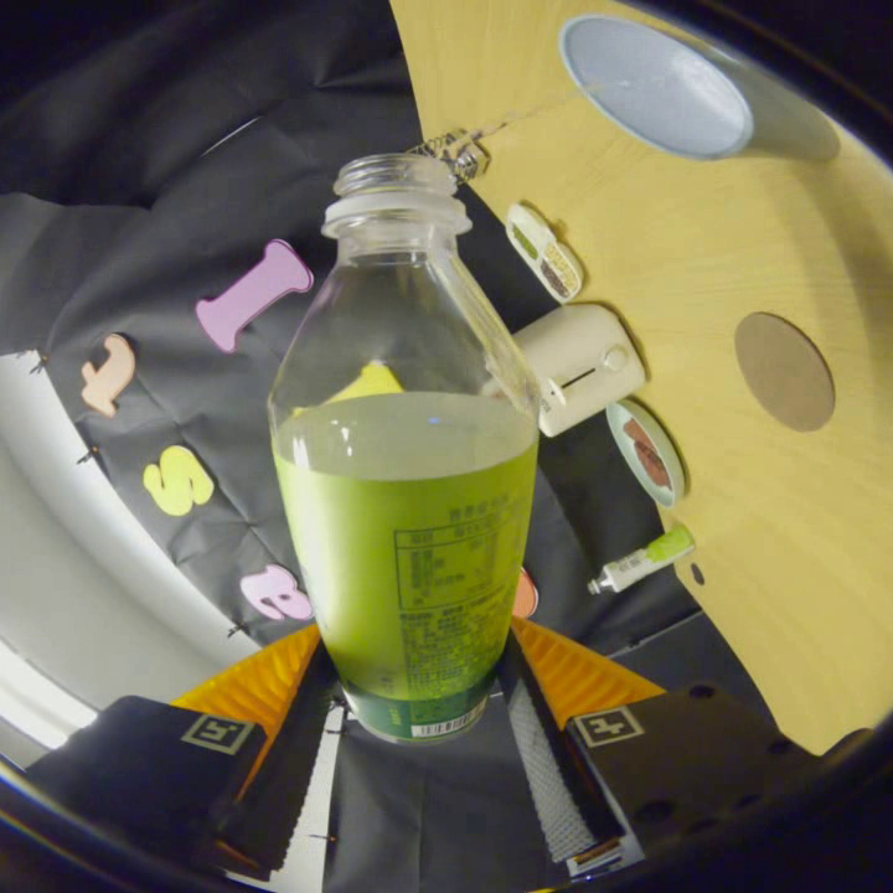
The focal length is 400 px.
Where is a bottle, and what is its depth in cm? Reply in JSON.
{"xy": [403, 398], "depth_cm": 7.6}
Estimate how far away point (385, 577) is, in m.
0.084
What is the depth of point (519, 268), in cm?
66.6
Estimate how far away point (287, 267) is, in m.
0.713
